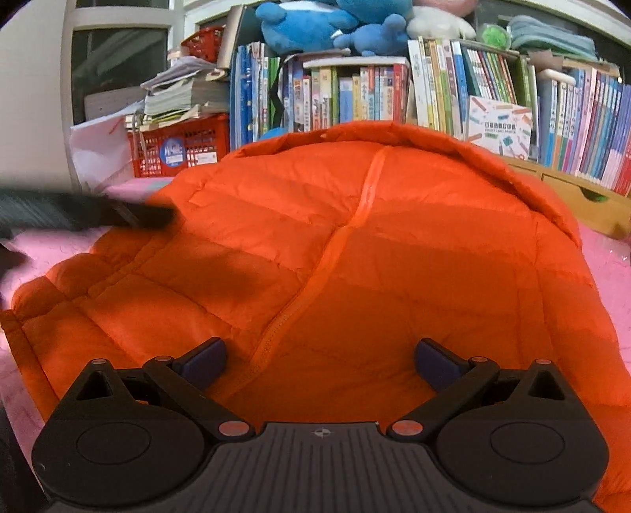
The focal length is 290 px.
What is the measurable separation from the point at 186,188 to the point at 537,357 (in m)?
0.32

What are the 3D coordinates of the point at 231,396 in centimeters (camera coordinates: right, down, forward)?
(-4.0, 5.5, 11.8)

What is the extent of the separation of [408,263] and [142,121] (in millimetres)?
719

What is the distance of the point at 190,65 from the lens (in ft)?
1.48

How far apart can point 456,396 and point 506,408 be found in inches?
0.57

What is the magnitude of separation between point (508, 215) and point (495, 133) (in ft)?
0.91

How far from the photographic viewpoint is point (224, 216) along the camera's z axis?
0.24 metres

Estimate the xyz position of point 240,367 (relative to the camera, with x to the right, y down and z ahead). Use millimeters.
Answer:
(-39, 46, 133)

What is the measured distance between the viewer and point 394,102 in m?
0.44

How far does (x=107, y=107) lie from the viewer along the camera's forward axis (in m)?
0.54

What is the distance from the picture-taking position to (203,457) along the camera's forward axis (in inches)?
1.78

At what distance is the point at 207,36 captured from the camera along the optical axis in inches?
17.98

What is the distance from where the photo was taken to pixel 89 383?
0.205ft

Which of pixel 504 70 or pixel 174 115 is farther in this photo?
pixel 174 115

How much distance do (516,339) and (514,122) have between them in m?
0.41

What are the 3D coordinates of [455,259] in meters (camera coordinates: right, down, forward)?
(0.092, -0.009, 0.189)

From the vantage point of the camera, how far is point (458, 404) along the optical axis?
63mm

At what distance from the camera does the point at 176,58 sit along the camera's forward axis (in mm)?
470

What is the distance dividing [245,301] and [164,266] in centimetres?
7.9

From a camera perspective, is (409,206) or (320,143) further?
(320,143)

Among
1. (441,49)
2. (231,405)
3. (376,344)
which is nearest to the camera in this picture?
(231,405)

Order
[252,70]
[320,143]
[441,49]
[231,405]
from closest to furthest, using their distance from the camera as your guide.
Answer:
1. [231,405]
2. [320,143]
3. [441,49]
4. [252,70]

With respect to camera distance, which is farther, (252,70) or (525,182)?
(252,70)
